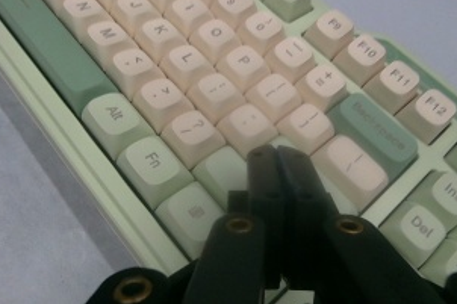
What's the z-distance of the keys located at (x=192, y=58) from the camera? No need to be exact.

around 13cm

